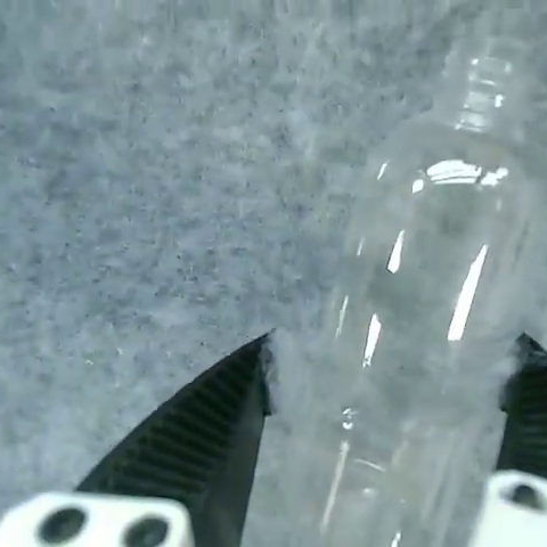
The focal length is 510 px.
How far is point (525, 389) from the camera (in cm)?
10.5
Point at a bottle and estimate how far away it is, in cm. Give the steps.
Position in the image: (429, 308)
Endpoints: (344, 267), (529, 310)
Size in the image = sqrt((529 - 344)^2 + (310 - 267)^2) = 190 px
Actual size ≈ 4.9 cm
Distance from the camera = focal length * actual size / size in the image = 510 * 4.9 / 190 = 13.2 cm
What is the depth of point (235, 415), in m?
0.103
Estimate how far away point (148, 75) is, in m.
0.133
